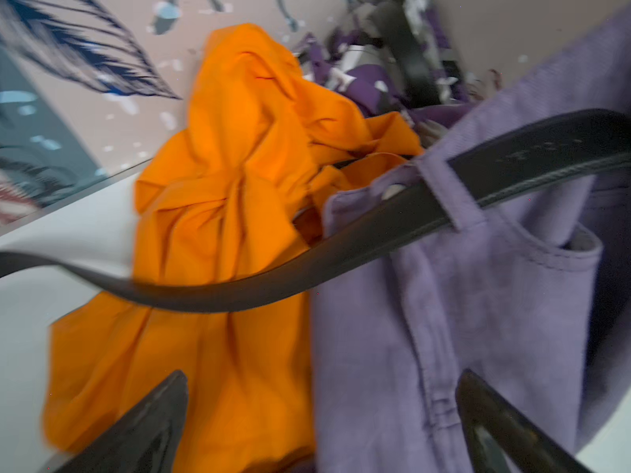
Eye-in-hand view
**Determine the axial distance between the fingertips and the long black leather belt located at (374, 237). Answer in cm. Reply in plain English.**
7.9 cm.

**does the rumpled orange garment located at (230, 205) fall within 10 cm of gripper tips
Return a boolean.**
false

**sideways and vertical correction to aim the gripper at the long black leather belt located at (374, 237), in cm? Reply in plain English.**
The offset is 3.2 cm to the right and 1.3 cm up.

